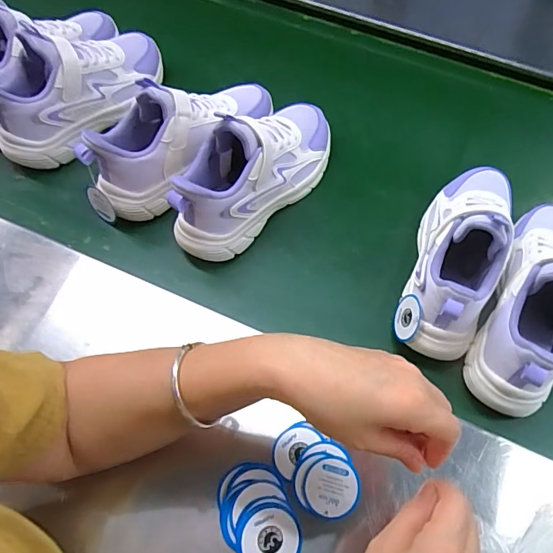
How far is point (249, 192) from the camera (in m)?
0.478
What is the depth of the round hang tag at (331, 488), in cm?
38.1
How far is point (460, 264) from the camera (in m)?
0.433
